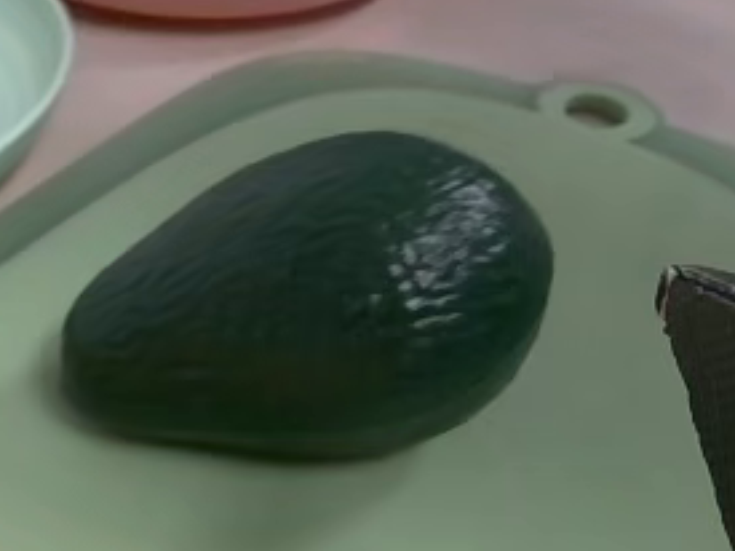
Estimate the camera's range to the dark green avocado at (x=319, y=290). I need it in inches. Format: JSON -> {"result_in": 7.1}
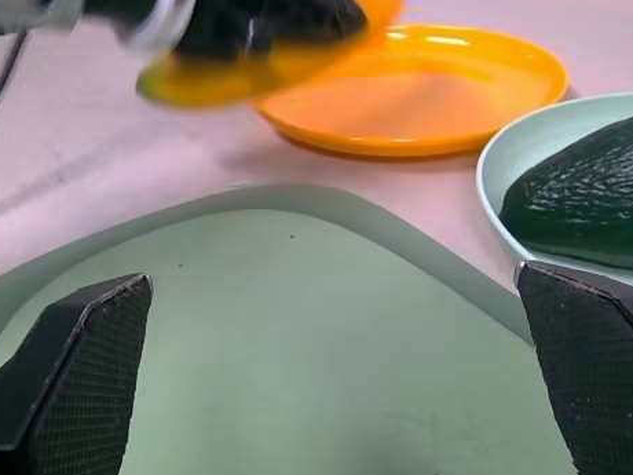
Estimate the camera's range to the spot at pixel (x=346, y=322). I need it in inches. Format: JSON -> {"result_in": 7.9}
